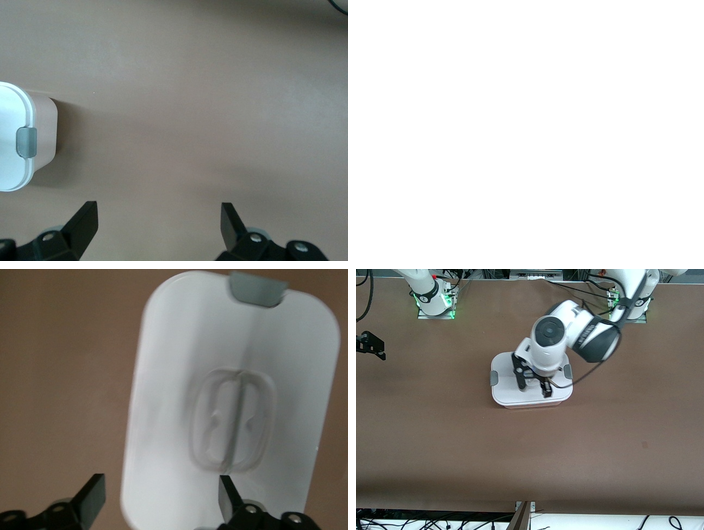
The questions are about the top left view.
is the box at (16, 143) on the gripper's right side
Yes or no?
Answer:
no
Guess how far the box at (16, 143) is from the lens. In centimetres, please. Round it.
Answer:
approximately 44 cm
